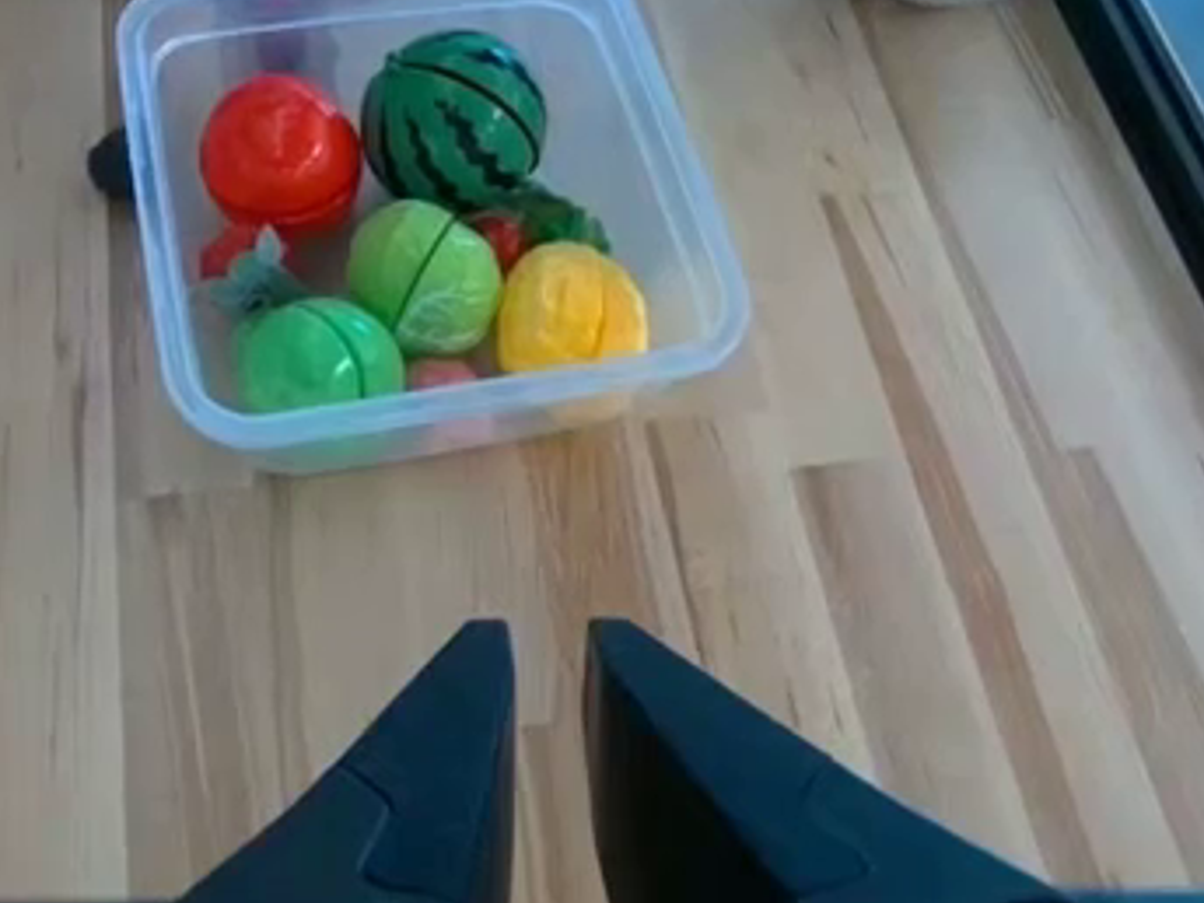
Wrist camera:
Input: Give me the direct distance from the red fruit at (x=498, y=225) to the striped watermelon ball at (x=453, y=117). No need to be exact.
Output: The direct distance between the red fruit at (x=498, y=225) and the striped watermelon ball at (x=453, y=117) works out to 0.04 m.
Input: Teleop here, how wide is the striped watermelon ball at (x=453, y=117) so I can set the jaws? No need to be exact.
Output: A gripper closing on the striped watermelon ball at (x=453, y=117) needs an opening of about 0.06 m.
